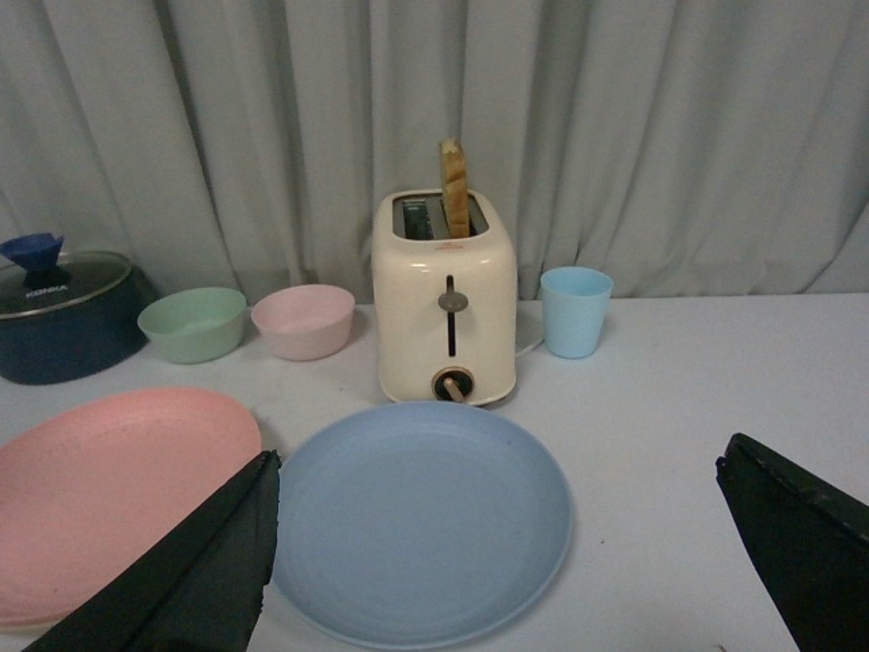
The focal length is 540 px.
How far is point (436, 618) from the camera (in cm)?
33.9
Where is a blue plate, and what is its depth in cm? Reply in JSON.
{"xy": [427, 516], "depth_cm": 41.0}
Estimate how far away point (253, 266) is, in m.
0.69
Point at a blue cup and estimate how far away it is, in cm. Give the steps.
Location: (575, 336)
Edge pixels: (577, 266), (577, 357)
Apparent size = 357 - 266 = 91 px
Real size ≈ 10.7 cm
Distance from the camera = focal length * real size / apparent size = 540 * 10.7 / 91 = 63.5 cm
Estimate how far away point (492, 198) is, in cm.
61.7
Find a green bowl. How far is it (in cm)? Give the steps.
Location: (182, 342)
Edge pixels: (139, 326), (243, 326)
Apparent size = 243 - 139 = 104 px
Real size ≈ 11.5 cm
Distance from the camera = focal length * real size / apparent size = 540 * 11.5 / 104 = 59.7 cm
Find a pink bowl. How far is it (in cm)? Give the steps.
Location: (296, 318)
Edge pixels: (254, 322), (350, 322)
Apparent size = 350 - 254 = 96 px
Real size ≈ 11.2 cm
Distance from the camera = focal length * real size / apparent size = 540 * 11.2 / 96 = 63.0 cm
